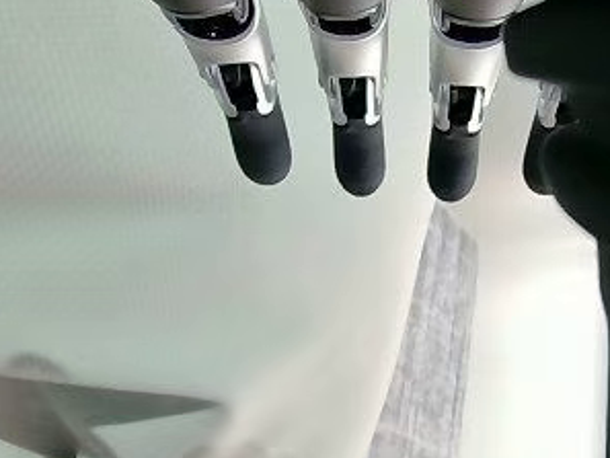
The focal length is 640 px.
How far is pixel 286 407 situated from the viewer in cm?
34.0

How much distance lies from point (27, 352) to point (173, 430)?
86 mm

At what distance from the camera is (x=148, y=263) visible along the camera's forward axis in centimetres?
27.7

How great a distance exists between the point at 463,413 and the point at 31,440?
1.045m

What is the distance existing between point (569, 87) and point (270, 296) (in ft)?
0.830

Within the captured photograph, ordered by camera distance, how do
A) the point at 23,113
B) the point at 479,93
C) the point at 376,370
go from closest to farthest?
the point at 479,93
the point at 23,113
the point at 376,370

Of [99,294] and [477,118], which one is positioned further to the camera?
[99,294]

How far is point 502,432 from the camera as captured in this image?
1367 mm

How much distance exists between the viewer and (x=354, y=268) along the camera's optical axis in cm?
34.1

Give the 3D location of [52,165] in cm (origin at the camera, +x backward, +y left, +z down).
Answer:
(-25.1, 9.0, -2.1)

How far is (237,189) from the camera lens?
0.929 ft

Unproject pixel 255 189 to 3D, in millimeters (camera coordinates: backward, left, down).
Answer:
(-288, 21, -16)

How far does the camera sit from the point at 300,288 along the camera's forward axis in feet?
1.037

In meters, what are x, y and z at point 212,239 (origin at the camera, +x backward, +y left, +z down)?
(-0.284, 0.039, 0.005)

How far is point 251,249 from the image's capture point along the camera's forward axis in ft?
0.965

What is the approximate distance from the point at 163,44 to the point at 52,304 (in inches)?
4.37

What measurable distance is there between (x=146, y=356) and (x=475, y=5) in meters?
0.220

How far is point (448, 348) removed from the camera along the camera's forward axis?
1.244 metres

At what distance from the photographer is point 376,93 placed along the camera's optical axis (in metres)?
0.160

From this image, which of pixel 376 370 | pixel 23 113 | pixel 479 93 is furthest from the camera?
pixel 376 370

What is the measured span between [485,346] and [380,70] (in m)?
1.311

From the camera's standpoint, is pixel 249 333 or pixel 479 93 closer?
pixel 479 93
